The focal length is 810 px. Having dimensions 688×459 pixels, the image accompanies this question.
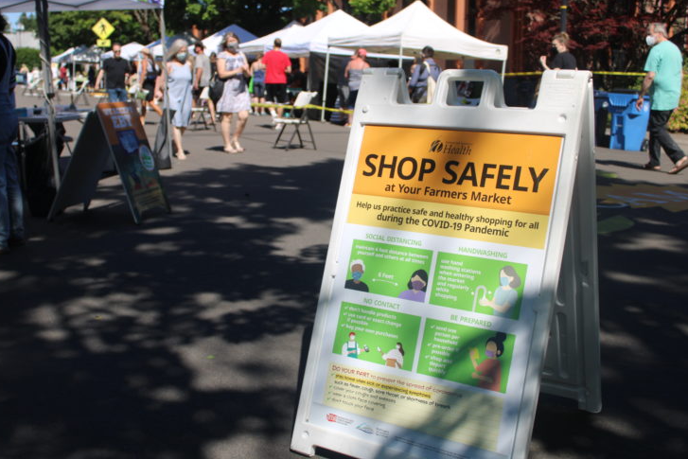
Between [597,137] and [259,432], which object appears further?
[597,137]

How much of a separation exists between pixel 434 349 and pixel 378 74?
1148 mm

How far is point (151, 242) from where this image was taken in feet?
23.3

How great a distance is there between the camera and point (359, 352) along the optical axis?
3193 millimetres

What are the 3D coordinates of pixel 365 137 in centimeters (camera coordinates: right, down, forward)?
(9, -38, 332)

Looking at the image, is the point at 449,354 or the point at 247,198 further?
the point at 247,198

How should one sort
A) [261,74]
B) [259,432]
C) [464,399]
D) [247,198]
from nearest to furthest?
[464,399], [259,432], [247,198], [261,74]

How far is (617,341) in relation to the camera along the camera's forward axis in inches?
187

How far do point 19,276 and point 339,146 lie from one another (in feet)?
33.5

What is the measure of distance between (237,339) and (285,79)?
17682 mm

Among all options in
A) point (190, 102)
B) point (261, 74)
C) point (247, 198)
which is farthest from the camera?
point (261, 74)

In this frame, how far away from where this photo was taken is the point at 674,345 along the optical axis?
4660 mm

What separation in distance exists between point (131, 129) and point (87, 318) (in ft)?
10.9

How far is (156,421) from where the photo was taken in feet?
11.8

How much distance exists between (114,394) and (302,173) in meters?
7.85

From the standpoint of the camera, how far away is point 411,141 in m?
3.22

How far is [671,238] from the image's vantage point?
746cm

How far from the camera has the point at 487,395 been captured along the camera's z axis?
9.57 feet

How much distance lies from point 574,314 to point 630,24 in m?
18.2

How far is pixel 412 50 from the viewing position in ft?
75.2

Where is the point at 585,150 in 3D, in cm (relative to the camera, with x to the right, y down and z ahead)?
(94, -31, 316)

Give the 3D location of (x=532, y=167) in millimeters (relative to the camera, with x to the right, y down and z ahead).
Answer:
(693, -230, 2974)

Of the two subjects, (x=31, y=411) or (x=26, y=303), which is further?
(x=26, y=303)
